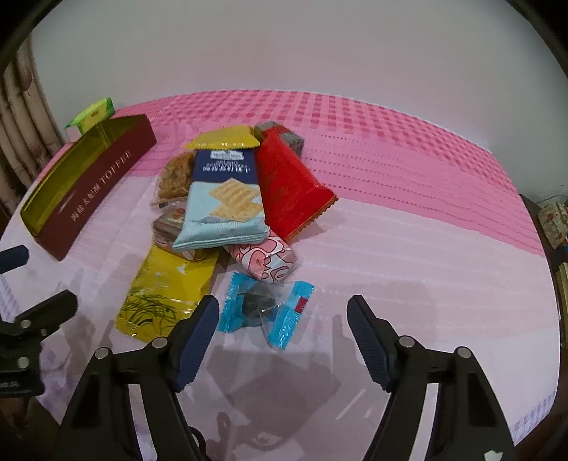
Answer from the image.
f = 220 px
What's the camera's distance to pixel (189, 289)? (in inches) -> 5.5 inches.
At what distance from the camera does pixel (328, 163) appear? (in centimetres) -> 23.5 centimetres.
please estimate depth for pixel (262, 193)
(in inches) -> 7.3 inches.
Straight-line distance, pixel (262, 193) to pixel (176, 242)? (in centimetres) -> 9.0 centimetres.
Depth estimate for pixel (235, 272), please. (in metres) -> 0.158 metres.
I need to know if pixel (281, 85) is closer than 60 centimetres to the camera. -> Yes.
